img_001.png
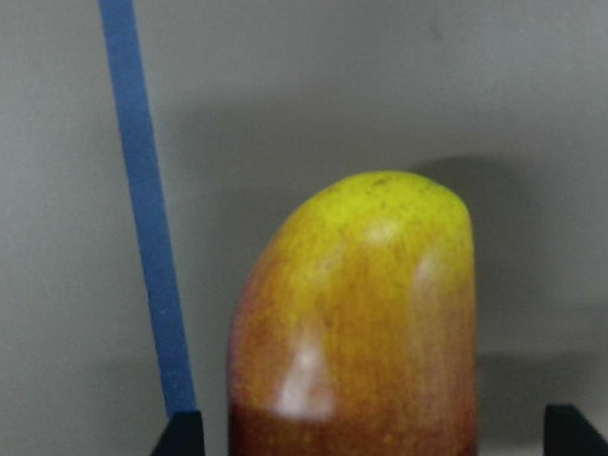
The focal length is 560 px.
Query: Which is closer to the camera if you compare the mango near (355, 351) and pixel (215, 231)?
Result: The mango near (355, 351).
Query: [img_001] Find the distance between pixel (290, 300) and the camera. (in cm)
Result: About 12.1 cm.
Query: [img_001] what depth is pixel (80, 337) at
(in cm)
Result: About 17.8 cm.
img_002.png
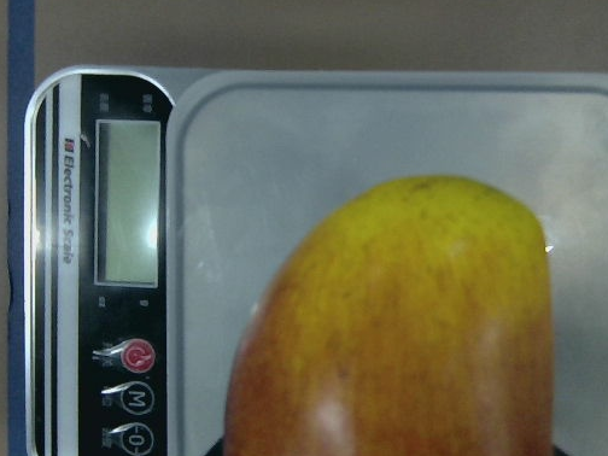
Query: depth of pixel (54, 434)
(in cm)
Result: About 20.2 cm.
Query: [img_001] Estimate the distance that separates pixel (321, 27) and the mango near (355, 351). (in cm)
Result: About 9.4 cm.
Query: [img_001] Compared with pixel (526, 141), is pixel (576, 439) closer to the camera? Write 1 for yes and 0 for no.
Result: 1
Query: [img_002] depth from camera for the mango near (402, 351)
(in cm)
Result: About 14.6 cm.
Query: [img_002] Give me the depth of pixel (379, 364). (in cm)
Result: About 14.4 cm.
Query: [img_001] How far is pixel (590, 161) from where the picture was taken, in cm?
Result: About 16.1 cm.
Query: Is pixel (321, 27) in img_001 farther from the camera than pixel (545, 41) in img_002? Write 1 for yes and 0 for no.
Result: 0
